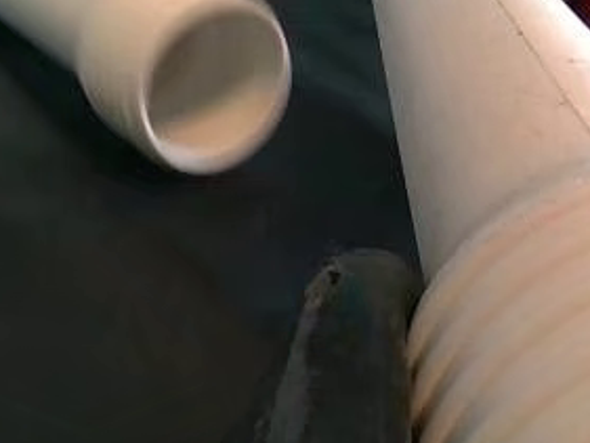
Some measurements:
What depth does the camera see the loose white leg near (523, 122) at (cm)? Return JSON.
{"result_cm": 9.0}

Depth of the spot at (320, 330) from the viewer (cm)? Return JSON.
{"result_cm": 7.0}

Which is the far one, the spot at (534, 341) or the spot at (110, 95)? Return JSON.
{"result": "spot at (110, 95)"}

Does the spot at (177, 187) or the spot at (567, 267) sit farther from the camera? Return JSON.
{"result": "spot at (177, 187)"}

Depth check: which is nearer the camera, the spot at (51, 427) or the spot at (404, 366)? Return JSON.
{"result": "spot at (404, 366)"}

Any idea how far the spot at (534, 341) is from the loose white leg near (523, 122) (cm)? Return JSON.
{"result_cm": 3.5}

